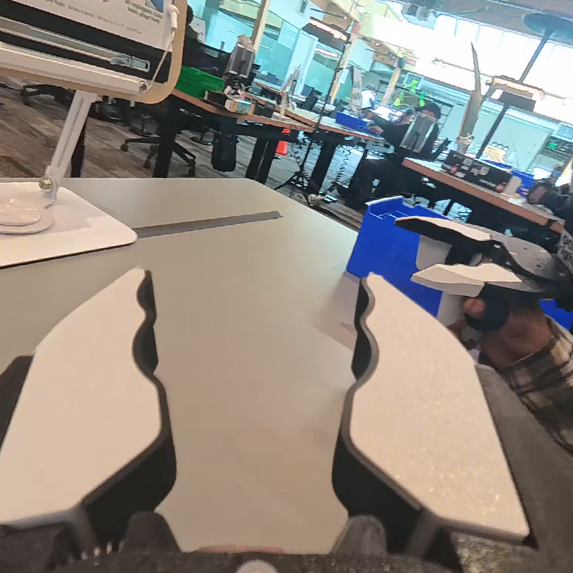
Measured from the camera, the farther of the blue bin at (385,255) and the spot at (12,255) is the blue bin at (385,255).
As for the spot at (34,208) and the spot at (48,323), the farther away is the spot at (34,208).
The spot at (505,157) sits 5.210 metres from the camera.
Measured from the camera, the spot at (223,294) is 0.428 metres away.
